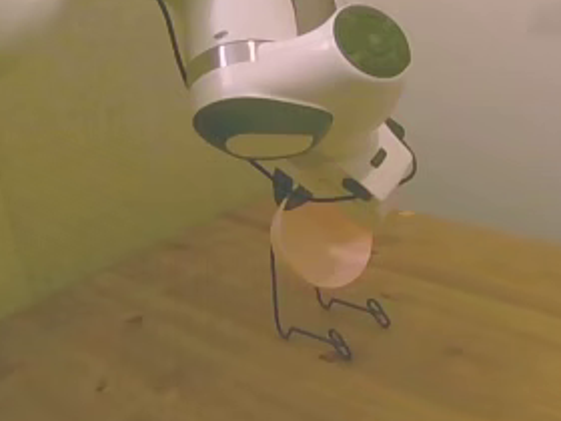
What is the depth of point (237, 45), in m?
0.611
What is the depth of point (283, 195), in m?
0.867
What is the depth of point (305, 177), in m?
0.797
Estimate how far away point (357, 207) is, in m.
0.783
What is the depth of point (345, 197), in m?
0.782
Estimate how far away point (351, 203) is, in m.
0.784
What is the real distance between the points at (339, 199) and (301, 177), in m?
0.046
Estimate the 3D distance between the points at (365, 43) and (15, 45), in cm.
24.8
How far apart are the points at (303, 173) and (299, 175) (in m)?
0.009
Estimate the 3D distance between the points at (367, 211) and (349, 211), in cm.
2.8
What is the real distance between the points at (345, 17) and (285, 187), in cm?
29.6
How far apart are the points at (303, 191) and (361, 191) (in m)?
0.129
